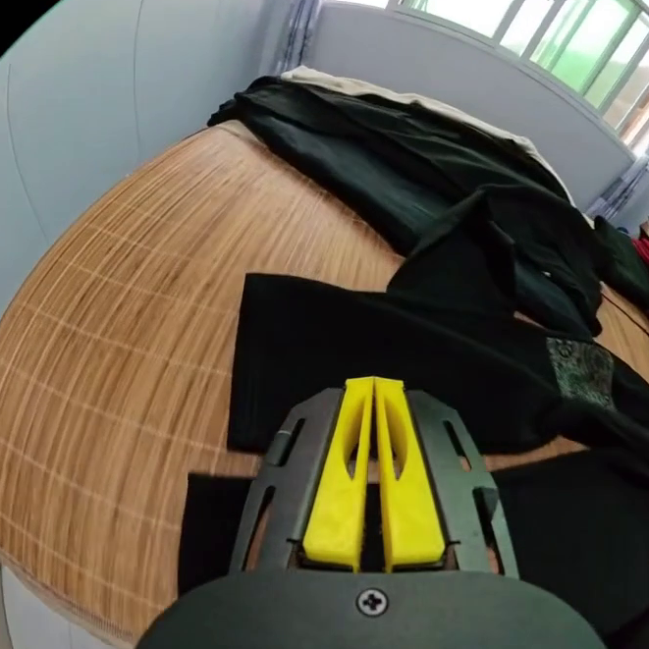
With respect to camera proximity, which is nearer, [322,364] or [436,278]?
[322,364]

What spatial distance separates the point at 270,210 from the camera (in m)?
0.569

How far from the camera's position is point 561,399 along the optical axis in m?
0.330

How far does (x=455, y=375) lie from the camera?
340 mm

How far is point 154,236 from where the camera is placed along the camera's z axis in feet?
1.509

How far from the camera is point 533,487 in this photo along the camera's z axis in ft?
0.869

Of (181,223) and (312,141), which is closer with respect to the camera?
(181,223)

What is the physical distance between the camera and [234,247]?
48.2cm

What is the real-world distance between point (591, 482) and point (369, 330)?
0.465 m

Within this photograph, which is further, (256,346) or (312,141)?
(312,141)

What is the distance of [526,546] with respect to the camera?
0.701 ft

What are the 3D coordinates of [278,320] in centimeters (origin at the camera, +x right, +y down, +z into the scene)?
(-6.1, -0.6, 37.2)

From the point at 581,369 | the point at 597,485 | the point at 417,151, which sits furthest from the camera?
the point at 417,151

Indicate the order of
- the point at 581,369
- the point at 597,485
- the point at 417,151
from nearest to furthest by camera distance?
the point at 597,485, the point at 581,369, the point at 417,151

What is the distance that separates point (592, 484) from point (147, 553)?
2.157 ft

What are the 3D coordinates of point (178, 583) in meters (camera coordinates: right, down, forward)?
(-0.169, 0.249, 0.183)

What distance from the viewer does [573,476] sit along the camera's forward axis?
0.274 m

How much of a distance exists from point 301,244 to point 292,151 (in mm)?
378

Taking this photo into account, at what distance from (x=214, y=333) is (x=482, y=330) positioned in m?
0.423

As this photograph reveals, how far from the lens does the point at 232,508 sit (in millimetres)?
237

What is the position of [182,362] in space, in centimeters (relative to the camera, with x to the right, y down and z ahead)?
(-18.7, 4.2, 34.0)

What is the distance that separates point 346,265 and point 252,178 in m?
0.365

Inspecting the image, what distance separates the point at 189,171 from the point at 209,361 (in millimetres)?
518
